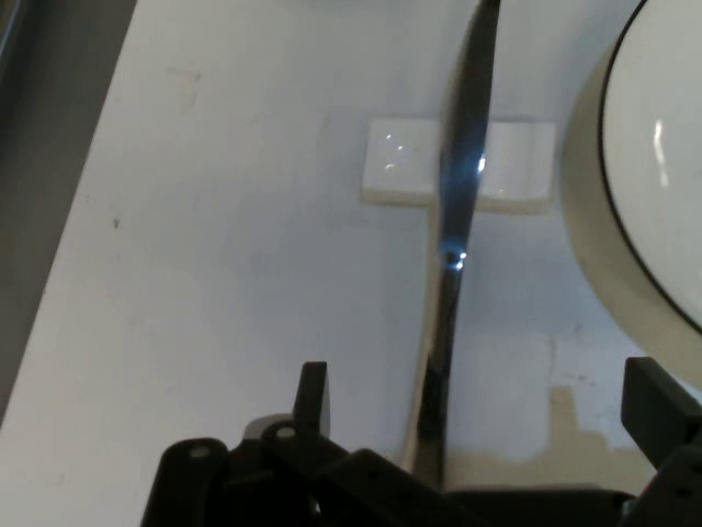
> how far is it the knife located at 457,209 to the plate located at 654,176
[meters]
0.07 meters
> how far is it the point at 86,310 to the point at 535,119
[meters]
0.21 meters
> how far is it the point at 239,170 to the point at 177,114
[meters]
0.04 meters
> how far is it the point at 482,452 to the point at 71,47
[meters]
0.30 meters
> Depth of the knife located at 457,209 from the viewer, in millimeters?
259 millimeters
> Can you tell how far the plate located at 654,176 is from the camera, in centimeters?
24 centimeters
